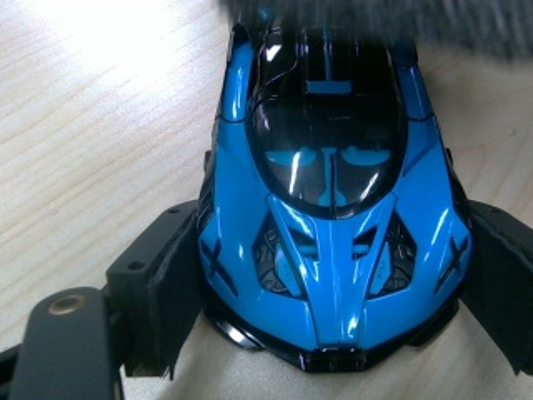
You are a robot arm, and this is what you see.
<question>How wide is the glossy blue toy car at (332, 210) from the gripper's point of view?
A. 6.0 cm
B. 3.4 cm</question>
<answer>A</answer>
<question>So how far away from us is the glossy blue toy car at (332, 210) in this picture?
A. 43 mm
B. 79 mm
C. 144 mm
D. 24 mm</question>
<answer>B</answer>
